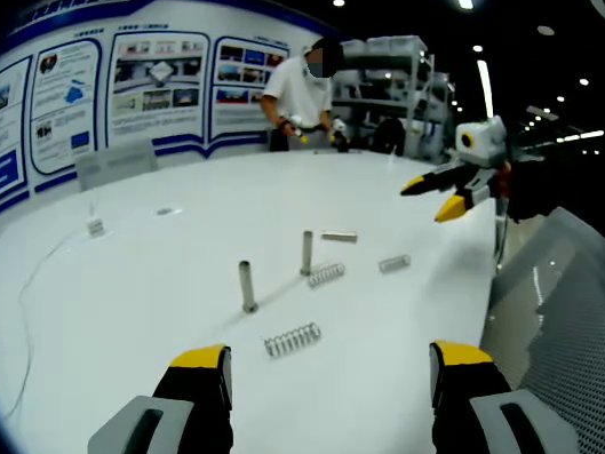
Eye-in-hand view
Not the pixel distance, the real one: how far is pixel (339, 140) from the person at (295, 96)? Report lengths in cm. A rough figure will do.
42 centimeters.
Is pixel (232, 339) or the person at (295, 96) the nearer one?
Pixel (232, 339).
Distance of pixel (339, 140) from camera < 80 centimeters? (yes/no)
No.
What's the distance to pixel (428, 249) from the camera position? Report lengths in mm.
377 millimeters.
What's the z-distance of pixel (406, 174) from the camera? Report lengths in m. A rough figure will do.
1.01 meters.
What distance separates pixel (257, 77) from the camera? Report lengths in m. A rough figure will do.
2.24 meters.
